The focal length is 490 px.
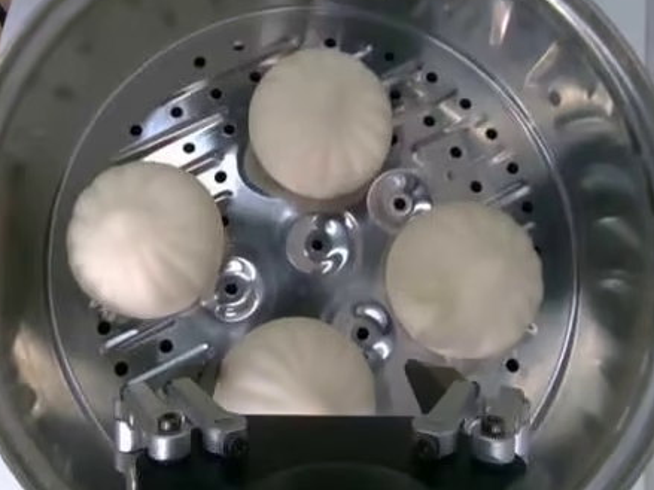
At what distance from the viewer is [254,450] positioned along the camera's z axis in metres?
0.148

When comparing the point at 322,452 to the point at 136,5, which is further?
the point at 136,5

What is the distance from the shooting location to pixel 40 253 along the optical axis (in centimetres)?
23.2

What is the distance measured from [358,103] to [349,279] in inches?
3.56

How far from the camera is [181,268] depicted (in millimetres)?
223

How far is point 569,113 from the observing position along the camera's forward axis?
0.816 feet

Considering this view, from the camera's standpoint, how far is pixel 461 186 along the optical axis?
277mm

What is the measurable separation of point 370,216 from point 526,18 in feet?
0.397

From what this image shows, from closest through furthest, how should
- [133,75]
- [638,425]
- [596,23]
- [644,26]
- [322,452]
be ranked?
[322,452]
[638,425]
[596,23]
[133,75]
[644,26]

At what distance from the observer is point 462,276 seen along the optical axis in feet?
0.717

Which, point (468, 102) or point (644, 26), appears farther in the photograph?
point (644, 26)

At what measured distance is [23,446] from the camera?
167 millimetres

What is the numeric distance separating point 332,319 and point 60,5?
7.61 inches

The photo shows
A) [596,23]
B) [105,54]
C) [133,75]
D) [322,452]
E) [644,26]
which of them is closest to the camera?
[322,452]

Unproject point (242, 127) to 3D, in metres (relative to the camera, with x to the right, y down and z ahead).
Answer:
(-0.049, -0.067, 0.276)

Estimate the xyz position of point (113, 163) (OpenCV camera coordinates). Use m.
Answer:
(-0.119, -0.046, 0.263)

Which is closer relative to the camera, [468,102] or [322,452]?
[322,452]

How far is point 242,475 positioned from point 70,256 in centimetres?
14.4

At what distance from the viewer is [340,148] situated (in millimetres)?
240

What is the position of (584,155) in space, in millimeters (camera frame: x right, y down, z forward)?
(125, -44, 248)

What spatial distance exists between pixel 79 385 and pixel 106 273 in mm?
62

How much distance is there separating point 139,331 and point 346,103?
15.6cm

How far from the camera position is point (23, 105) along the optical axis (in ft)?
0.677
